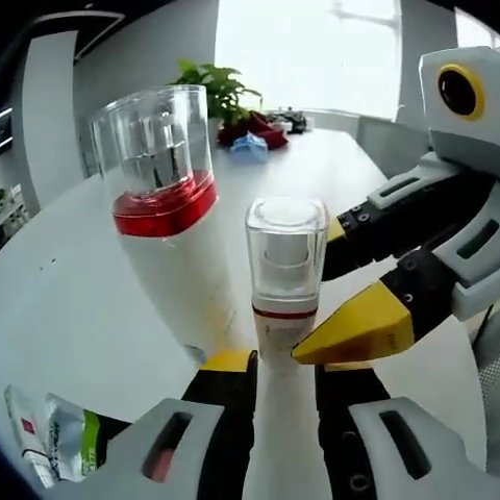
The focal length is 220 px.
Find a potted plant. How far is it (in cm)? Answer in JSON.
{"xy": [226, 89], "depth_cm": 56.7}
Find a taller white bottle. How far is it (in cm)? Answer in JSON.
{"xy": [151, 134], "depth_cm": 5.5}
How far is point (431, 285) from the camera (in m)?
0.068
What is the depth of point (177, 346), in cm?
15.5
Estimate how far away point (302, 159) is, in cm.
59.7
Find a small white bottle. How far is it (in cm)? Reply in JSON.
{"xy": [285, 228], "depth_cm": 7.0}
